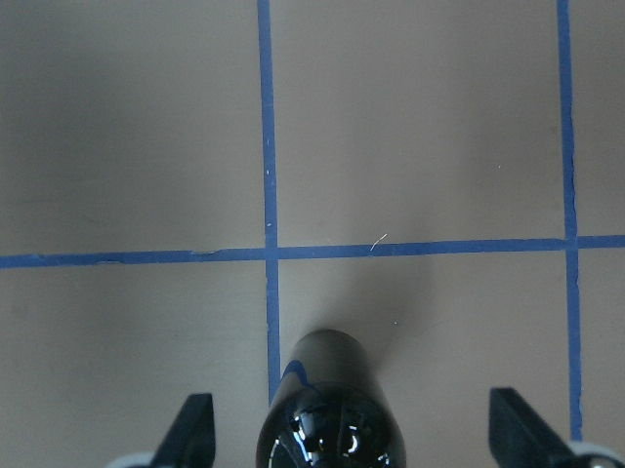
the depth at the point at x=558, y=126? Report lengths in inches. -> Somewhere near 14.3 in.
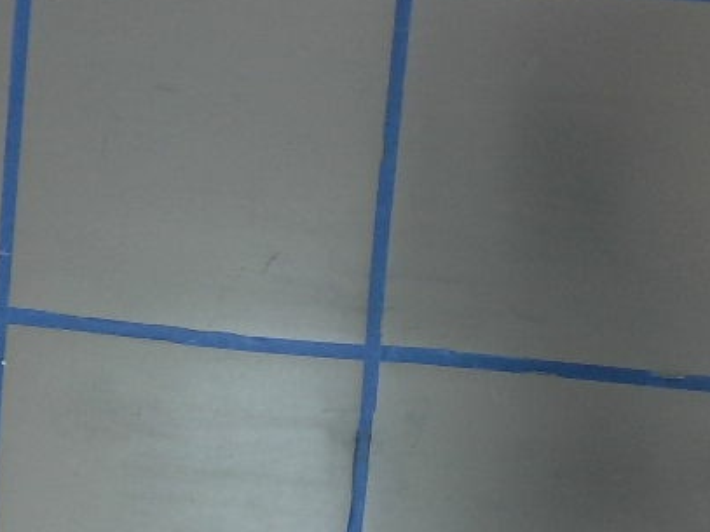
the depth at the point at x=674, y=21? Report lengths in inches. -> Somewhere near 20.1 in.
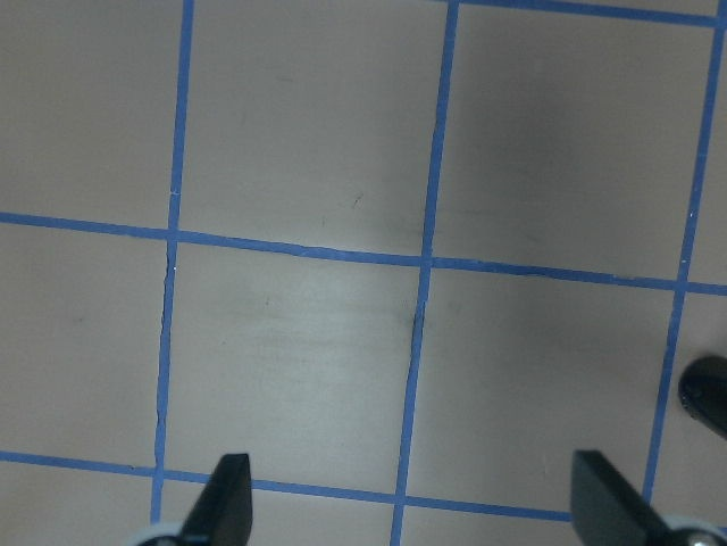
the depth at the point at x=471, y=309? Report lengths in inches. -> Somewhere near 19.7 in.
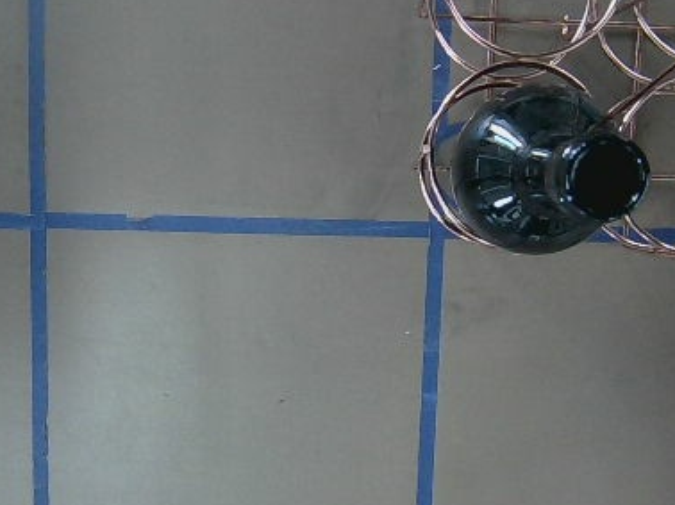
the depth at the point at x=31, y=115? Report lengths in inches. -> Somewhere near 20.2 in.
